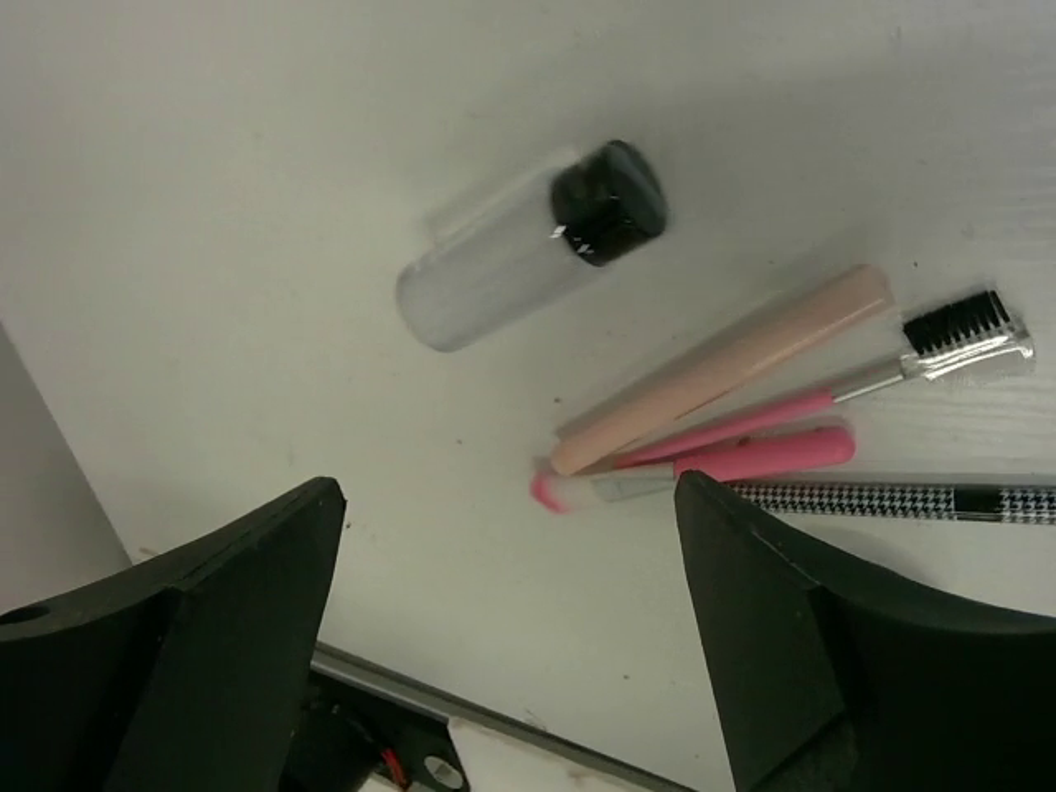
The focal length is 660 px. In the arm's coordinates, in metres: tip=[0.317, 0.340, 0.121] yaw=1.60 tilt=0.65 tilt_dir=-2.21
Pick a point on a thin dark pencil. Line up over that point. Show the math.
Thin dark pencil: pixel (891, 499)
Where the gripper would land: (655, 347)
Offset right in the image: about 0.079 m
Offset up in the image: about -0.034 m
Image right, in the arm's axes = (cos(yaw), sin(yaw)) = (cos(1.60), sin(1.60)) = (-0.029, 1.000)
Image up, in the arm's axes = (-sin(yaw), cos(yaw)) = (-1.000, -0.029)
Move = offset right * image right + offset up * image up = 0.079 * (-0.029, 1.000) + (-0.034) * (-1.000, -0.029) = (0.032, 0.080) m
Target = tip + move = (0.317, 0.340) + (0.032, 0.080) = (0.349, 0.420) m
Distance to move = sqrt(0.032^2 + 0.080^2) = 0.086 m
Lined up already (within 0.02 m)? 0.086 >= 0.02, so no
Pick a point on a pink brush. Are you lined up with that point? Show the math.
Pink brush: pixel (743, 421)
Where the gripper would land: (655, 347)
Offset right in the image: about 0.032 m
Offset up in the image: about -0.019 m
Image right, in the arm's axes = (cos(yaw), sin(yaw)) = (cos(1.60), sin(1.60)) = (-0.029, 1.000)
Image up, in the arm's axes = (-sin(yaw), cos(yaw)) = (-1.000, -0.029)
Move = offset right * image right + offset up * image up = 0.032 * (-0.029, 1.000) + (-0.019) * (-1.000, -0.029) = (0.018, 0.033) m
Target = tip + move = (0.317, 0.340) + (0.018, 0.033) = (0.335, 0.373) m
Distance to move = sqrt(0.018^2 + 0.033^2) = 0.038 m
Lined up (within 0.02 m)? 0.038 >= 0.02, so no
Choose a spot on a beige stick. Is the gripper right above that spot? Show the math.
Beige stick: pixel (726, 367)
Where the gripper would land: (655, 347)
Offset right in the image: about 0.025 m
Offset up in the image: about 0.001 m
Image right, in the arm's axes = (cos(yaw), sin(yaw)) = (cos(1.60), sin(1.60)) = (-0.029, 1.000)
Image up, in the arm's axes = (-sin(yaw), cos(yaw)) = (-1.000, -0.029)
Move = offset right * image right + offset up * image up = 0.025 * (-0.029, 1.000) + 0.001 * (-1.000, -0.029) = (-0.002, 0.025) m
Target = tip + move = (0.317, 0.340) + (-0.002, 0.025) = (0.315, 0.365) m
Distance to move = sqrt((-0.002)^2 + 0.025^2) = 0.025 m
Lined up (within 0.02 m)? 0.025 >= 0.02, so no
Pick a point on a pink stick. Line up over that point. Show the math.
Pink stick: pixel (743, 456)
Where the gripper would land: (655, 347)
Offset right in the image: about 0.034 m
Offset up in the image: about -0.030 m
Image right, in the arm's axes = (cos(yaw), sin(yaw)) = (cos(1.60), sin(1.60)) = (-0.029, 1.000)
Image up, in the arm's axes = (-sin(yaw), cos(yaw)) = (-1.000, -0.029)
Move = offset right * image right + offset up * image up = 0.034 * (-0.029, 1.000) + (-0.030) * (-1.000, -0.029) = (0.029, 0.035) m
Target = tip + move = (0.317, 0.340) + (0.029, 0.035) = (0.346, 0.375) m
Distance to move = sqrt(0.029^2 + 0.035^2) = 0.045 m
Lined up already (within 0.02 m)? 0.045 >= 0.02, so no
